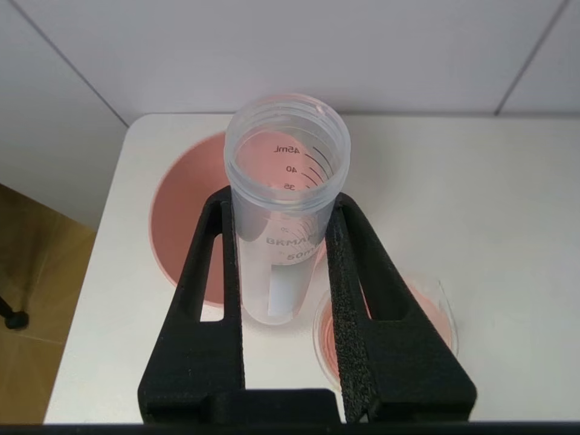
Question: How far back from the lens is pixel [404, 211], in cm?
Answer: Approximately 36.8 cm.

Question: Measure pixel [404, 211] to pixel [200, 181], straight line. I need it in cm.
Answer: approx 18.9 cm

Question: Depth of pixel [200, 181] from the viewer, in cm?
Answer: The depth is 35.2 cm.

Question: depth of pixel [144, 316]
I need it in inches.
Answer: 14.5 in from the camera.

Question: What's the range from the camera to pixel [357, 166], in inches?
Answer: Looks like 15.3 in.

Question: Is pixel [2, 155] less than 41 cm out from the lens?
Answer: No.

